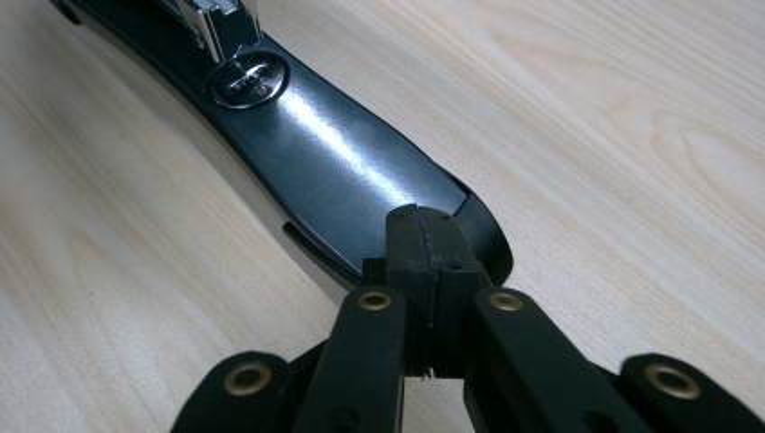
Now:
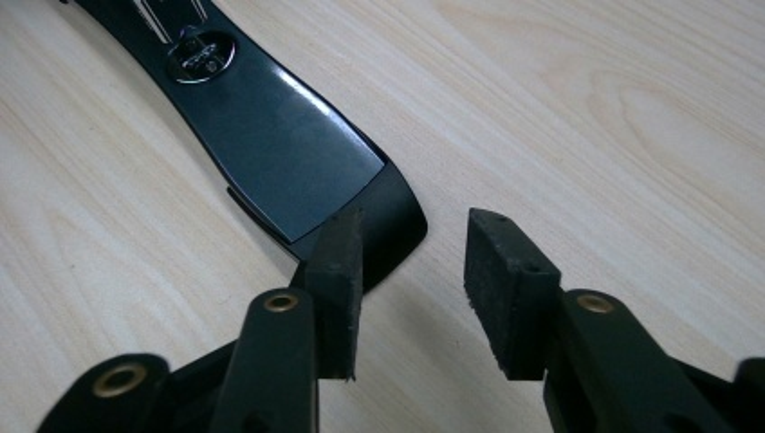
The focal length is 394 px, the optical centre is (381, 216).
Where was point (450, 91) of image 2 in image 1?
[513, 121]
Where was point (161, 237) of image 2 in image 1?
[200, 263]
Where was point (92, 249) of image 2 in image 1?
[117, 274]
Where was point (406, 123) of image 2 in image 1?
[471, 152]
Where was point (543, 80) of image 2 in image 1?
[606, 116]
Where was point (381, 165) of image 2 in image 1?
[463, 197]
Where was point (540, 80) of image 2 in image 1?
[603, 116]
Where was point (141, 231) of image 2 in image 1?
[176, 256]
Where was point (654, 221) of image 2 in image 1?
[734, 267]
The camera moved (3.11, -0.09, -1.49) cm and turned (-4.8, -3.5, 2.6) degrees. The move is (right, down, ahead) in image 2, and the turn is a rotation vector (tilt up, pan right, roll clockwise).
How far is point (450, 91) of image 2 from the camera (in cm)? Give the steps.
Match in image 1: (513, 121)
Lens distortion: small
With the camera's turn undone = (513, 121) rotated by (4.8, 3.5, -2.6) degrees = (539, 76)
Disparity in x = 539 − 450 = 89 px
Pixels from centre = 539 − 381 = 158 px
Depth = (focal length × move right − pixels from centre × move ahead) ÷ disparity = (394 × 3.11 − 158 × (-1.49)) ÷ 89 = (1225.34 − (-235.42)) ÷ 89 = 1460.76 ÷ 89 = 16.4 cm
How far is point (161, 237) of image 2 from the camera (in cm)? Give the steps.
Match in image 1: (200, 263)
Lens distortion: small
With the camera's turn undone = (200, 263) rotated by (4.8, 3.5, -2.6) degrees = (231, 236)
Disparity in x = 231 − 161 = 70 px
Pixels from centre = 231 − 381 = -150 px
Depth = (focal length × move right − pixels from centre × move ahead) ÷ disparity = (394 × 3.11 − (-150) × (-1.49)) ÷ 70 = (1225.34 − 223.5) ÷ 70 = 1001.84 ÷ 70 = 14.3 cm
